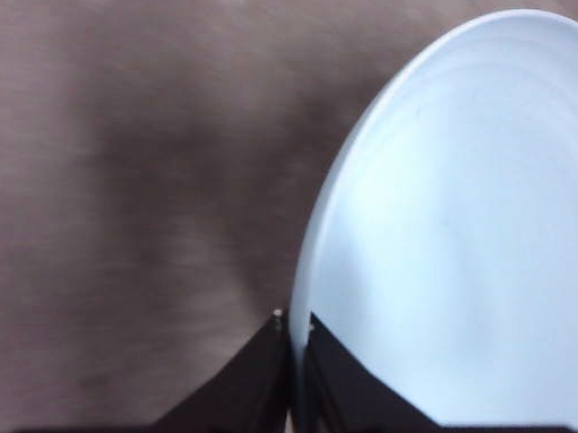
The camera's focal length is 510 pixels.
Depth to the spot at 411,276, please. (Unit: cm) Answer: 17.4 centimetres
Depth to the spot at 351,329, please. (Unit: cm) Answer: 15.7 centimetres
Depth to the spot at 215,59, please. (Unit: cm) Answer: 29.2 centimetres
